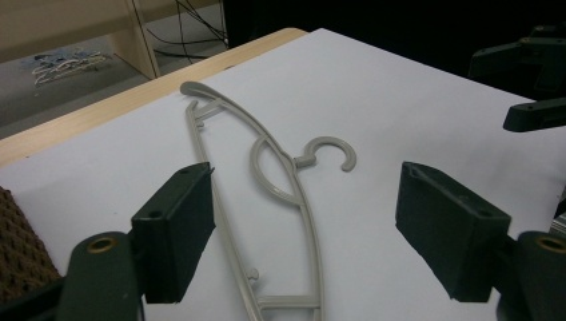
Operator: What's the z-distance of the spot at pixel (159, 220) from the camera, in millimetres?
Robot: 67 millimetres
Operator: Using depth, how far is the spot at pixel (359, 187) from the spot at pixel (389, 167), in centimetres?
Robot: 5.5 centimetres
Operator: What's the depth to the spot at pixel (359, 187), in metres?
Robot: 0.338 metres
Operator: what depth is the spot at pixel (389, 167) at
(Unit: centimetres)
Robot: 36.3 centimetres
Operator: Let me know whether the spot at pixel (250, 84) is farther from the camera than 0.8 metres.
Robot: no
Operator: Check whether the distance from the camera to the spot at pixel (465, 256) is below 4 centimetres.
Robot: no
